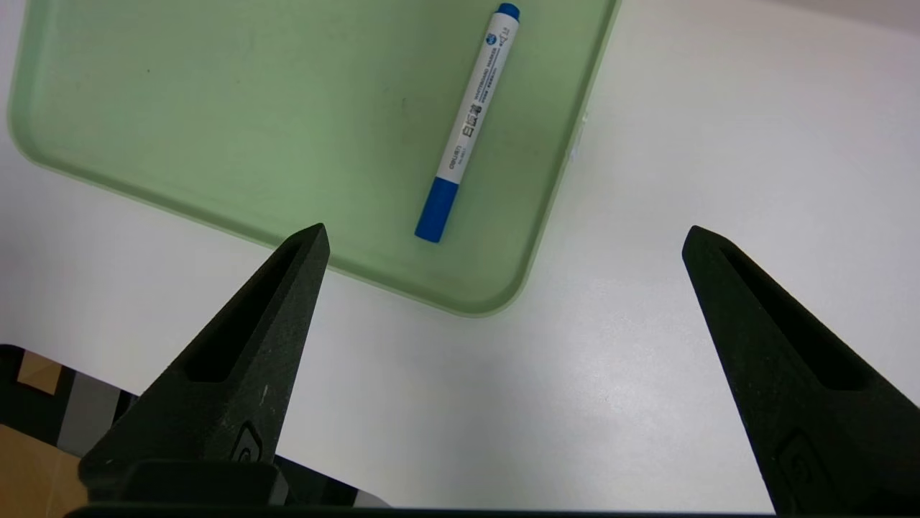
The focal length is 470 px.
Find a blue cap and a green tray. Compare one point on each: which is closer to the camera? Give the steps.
Blue cap: pixel (442, 193), depth ≈ 28.0 cm
Green tray: pixel (250, 112), depth ≈ 31.0 cm
Comparison: 28.0 < 31.0
Answer: blue cap
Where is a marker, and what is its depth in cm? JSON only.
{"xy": [503, 26], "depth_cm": 26.6}
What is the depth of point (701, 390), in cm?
28.0
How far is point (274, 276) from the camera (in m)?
0.098
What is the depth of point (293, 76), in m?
0.304
